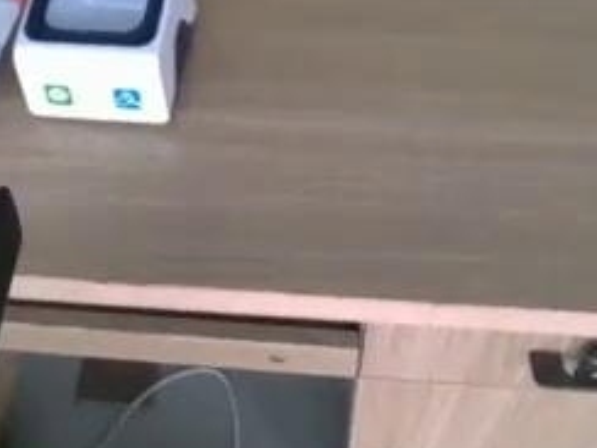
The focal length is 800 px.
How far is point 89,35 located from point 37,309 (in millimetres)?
204

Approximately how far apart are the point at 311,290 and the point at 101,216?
0.139 metres

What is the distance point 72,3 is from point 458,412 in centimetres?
42.2

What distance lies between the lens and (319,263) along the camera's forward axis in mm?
473

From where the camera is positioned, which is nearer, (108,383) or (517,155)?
(517,155)

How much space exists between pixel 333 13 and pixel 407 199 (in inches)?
6.70

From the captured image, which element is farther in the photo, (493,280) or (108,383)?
(108,383)

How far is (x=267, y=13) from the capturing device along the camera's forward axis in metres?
0.590

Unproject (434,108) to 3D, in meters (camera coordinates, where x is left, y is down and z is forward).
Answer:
(-0.090, -0.076, 0.538)

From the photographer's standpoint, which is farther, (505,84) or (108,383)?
(108,383)

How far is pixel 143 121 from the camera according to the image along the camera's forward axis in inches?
20.58

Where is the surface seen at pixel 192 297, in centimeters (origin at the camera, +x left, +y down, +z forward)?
(6.2, 4.3, 46.7)

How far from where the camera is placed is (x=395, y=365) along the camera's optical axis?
57.7 centimetres

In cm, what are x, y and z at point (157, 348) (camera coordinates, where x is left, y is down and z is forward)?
(10.3, 9.1, 58.4)

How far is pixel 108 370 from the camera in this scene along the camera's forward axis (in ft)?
3.931

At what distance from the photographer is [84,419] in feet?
3.784

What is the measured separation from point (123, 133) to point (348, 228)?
0.539ft

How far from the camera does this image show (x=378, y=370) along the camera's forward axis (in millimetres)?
584

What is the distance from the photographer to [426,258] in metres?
0.475

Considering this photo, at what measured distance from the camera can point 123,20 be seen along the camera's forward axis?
50.1 centimetres

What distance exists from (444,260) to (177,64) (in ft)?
0.760
